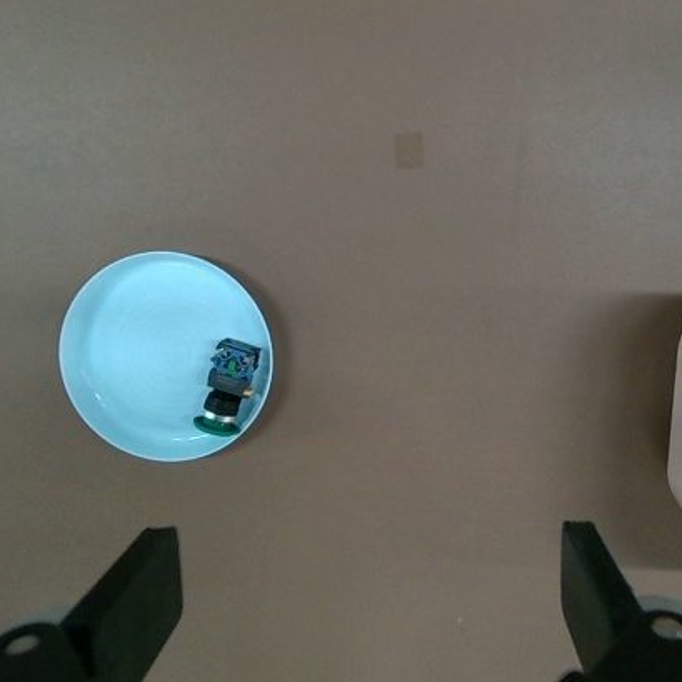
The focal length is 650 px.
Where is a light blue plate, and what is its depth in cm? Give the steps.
Position in the image: (145, 324)
Edges: (60, 356), (272, 356)
Span in the image = 272 − 60 = 212 px
True span ≈ 18.4 cm
Distance from the camera = focal length × true span ÷ span in the image = 650 × 18.4 ÷ 212 = 56.4 cm
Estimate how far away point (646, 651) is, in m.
0.10
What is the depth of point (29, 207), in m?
0.56
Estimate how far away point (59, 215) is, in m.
0.56
